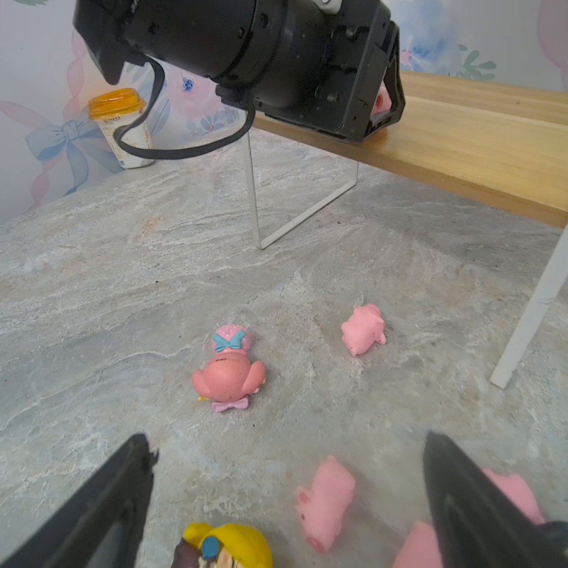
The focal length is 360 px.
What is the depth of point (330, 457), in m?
0.262
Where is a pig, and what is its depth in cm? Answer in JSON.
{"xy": [323, 503], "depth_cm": 21.7}
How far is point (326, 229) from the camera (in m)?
0.474
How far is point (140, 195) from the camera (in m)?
0.577
